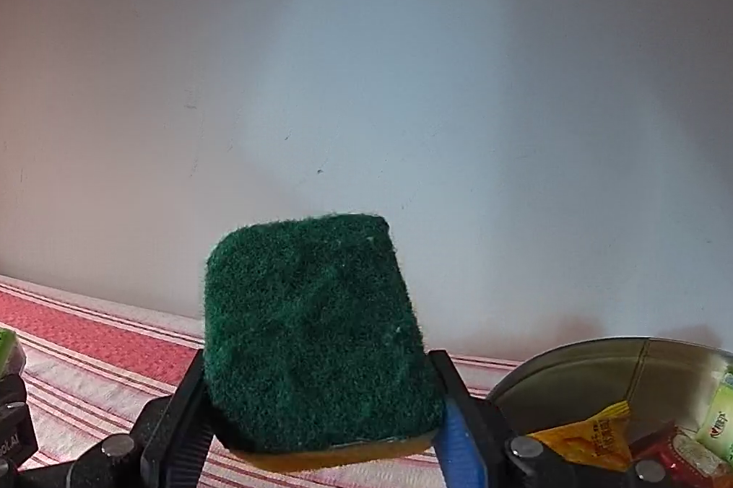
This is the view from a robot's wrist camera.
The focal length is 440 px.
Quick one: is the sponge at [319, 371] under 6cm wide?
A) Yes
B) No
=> A
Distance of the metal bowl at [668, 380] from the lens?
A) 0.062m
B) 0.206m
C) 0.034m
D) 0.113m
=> B
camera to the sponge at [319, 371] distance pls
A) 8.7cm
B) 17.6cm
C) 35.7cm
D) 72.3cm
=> A
